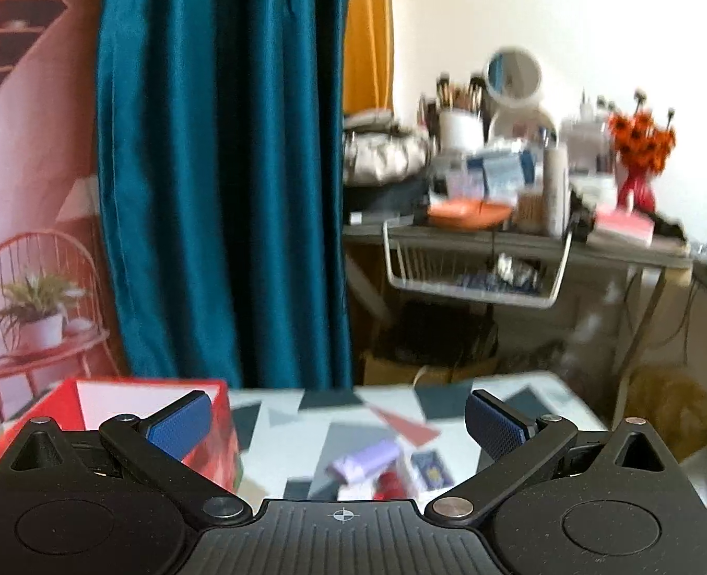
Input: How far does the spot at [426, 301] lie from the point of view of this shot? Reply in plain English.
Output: The estimated depth of the spot at [426, 301] from the camera is 115.7cm.
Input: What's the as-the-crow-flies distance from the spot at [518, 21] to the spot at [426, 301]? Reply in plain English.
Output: The spot at [426, 301] lies at a distance from the spot at [518, 21] of about 93.1cm.
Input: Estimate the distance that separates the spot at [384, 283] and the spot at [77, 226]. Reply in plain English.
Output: The 3D distance between the spot at [384, 283] and the spot at [77, 226] comes to 96.5cm.
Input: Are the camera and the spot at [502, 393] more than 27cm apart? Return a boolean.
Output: True
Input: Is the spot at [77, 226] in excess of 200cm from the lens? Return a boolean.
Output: False
